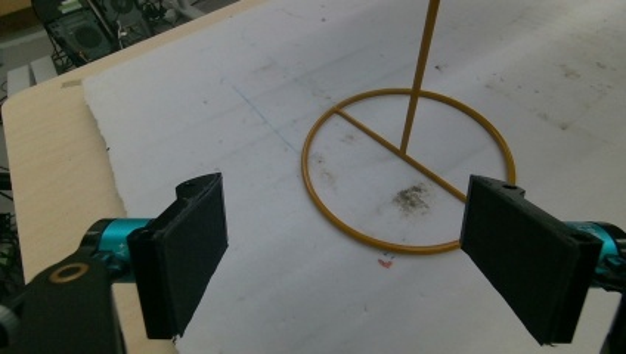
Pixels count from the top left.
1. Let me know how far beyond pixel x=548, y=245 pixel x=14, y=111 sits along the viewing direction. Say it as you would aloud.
Thirty centimetres
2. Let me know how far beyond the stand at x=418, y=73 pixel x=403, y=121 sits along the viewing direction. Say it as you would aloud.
Eight centimetres
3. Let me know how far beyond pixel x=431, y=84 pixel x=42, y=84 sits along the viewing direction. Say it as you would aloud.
Nine centimetres
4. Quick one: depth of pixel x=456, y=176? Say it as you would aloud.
Twenty-four centimetres
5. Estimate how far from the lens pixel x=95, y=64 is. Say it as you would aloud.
Forty-one centimetres
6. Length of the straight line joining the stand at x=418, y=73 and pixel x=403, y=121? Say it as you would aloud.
Nine centimetres
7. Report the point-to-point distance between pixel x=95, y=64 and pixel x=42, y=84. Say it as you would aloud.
Seven centimetres
